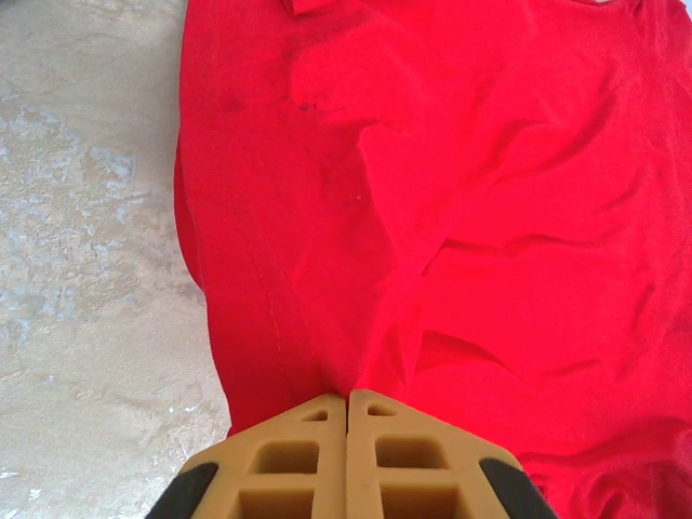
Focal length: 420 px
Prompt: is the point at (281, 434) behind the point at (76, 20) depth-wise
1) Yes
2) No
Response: 2

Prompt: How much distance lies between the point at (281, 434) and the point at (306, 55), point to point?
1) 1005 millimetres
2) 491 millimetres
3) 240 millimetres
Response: 3

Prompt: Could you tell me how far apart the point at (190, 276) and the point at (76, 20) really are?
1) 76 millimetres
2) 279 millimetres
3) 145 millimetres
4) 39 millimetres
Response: 3

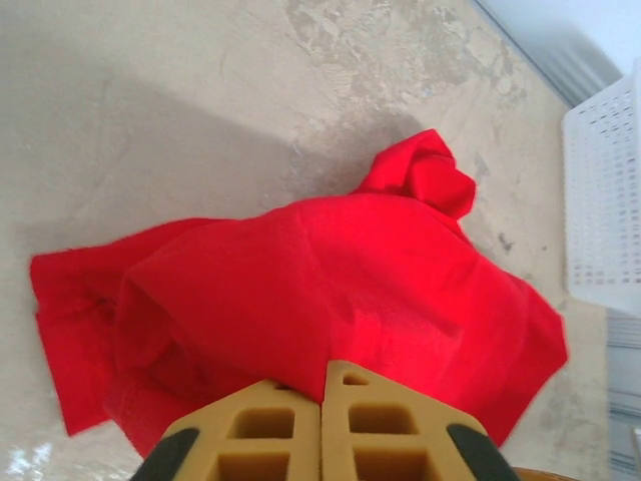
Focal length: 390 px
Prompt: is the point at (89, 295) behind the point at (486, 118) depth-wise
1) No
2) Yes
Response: 1

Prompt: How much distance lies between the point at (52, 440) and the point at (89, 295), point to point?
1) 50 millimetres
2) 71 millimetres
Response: 2

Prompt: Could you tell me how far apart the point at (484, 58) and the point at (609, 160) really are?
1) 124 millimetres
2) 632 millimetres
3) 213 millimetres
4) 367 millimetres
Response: 3

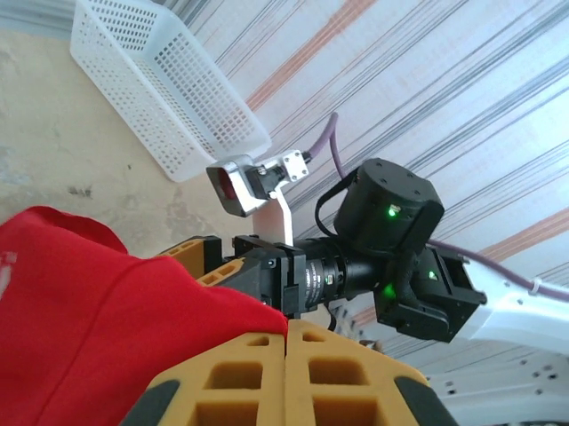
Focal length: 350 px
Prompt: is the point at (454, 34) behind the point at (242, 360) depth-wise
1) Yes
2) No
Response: 1

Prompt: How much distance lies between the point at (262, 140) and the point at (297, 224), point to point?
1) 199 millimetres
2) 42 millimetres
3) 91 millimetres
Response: 1

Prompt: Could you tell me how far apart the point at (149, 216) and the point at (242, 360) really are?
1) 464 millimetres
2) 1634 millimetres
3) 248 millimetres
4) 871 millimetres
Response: 1

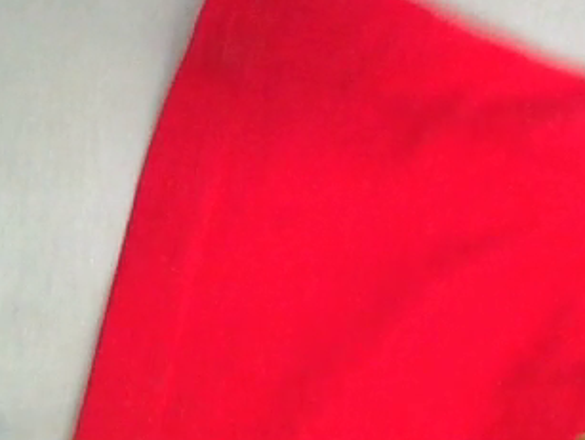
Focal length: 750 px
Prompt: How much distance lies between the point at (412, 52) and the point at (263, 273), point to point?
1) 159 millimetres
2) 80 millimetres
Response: 2

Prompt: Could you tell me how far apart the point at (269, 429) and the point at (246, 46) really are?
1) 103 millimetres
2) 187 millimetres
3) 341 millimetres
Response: 1

